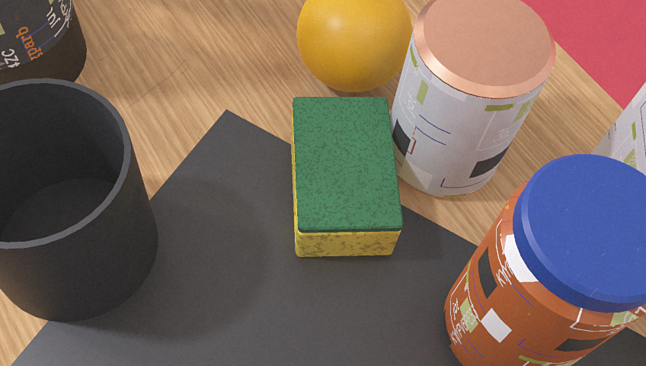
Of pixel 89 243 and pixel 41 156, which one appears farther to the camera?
pixel 41 156

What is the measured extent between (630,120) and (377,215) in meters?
0.154

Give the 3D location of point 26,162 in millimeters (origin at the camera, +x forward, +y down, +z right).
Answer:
(381, -11, -164)

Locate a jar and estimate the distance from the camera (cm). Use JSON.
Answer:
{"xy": [554, 268], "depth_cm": 26.4}

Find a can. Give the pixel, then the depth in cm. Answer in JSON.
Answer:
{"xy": [466, 91], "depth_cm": 33.8}

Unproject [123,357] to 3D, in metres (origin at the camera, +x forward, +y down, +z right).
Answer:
(0.367, 0.092, -0.106)

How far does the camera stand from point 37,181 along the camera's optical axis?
1.312 feet

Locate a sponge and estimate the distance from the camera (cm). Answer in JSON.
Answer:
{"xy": [343, 177], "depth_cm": 38.7}

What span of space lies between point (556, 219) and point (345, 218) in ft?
0.422

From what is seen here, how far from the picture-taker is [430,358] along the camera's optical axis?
0.379 meters

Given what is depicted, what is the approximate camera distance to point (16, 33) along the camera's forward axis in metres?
0.388

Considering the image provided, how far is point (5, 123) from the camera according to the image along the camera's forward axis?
0.349m

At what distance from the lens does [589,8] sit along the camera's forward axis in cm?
166.5

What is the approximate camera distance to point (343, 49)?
41.4cm

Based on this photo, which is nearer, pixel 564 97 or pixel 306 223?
pixel 306 223

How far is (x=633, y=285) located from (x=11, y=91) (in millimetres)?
290

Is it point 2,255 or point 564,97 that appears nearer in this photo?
point 2,255

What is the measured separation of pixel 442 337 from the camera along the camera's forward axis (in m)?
0.385

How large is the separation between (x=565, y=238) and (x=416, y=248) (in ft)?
0.485

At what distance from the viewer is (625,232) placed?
0.897ft
